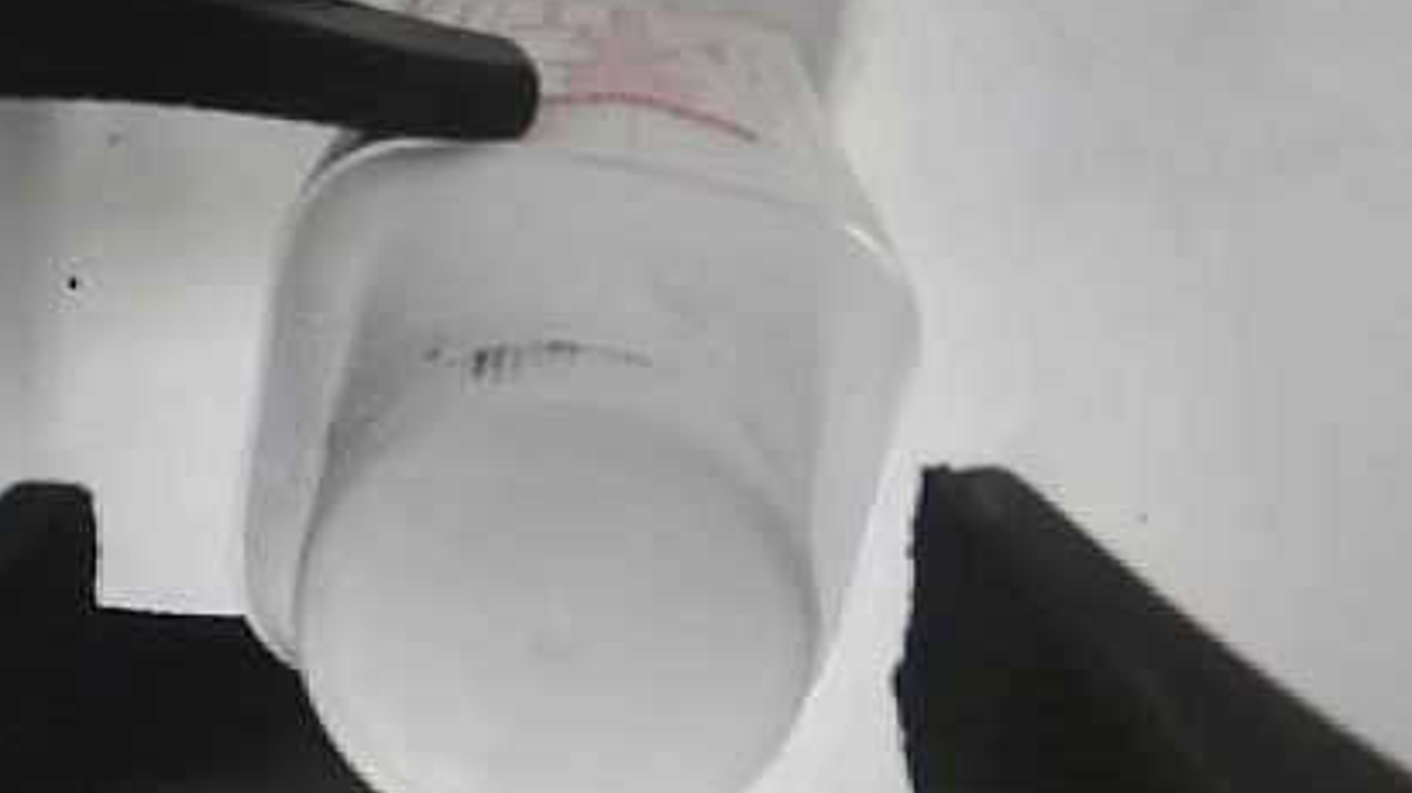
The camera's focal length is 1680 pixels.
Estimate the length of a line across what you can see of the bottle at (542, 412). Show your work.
Physical size: about 5.6 cm
Edges: (268, 334), (869, 506)
Apparent size = sqrt((869 - 268)^2 + (506 - 334)^2) = 625 px
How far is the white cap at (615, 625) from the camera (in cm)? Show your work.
Physical size: about 3.8 cm
Edges: (299, 605), (817, 639)
Apparent size = sqrt((817 - 299)^2 + (639 - 605)^2) = 519 px
Distance = focal length * physical size / apparent size = 1680 * 3.8 / 519 = 12.3 cm
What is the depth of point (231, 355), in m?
0.26
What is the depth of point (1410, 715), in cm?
26.2
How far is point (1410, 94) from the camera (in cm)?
23.0
